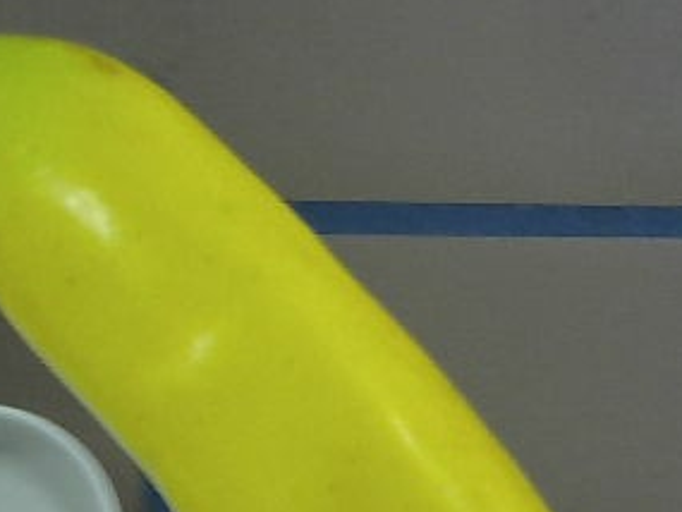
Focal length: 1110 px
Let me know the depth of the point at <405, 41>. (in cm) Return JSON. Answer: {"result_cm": 33.7}
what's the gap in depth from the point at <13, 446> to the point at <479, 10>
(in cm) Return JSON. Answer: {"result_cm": 5.2}
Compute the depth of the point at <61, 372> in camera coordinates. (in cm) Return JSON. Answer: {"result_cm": 15.3}
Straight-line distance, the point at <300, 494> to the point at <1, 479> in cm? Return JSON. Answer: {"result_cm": 18.0}
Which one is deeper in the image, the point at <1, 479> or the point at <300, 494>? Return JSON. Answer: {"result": "point at <1, 479>"}
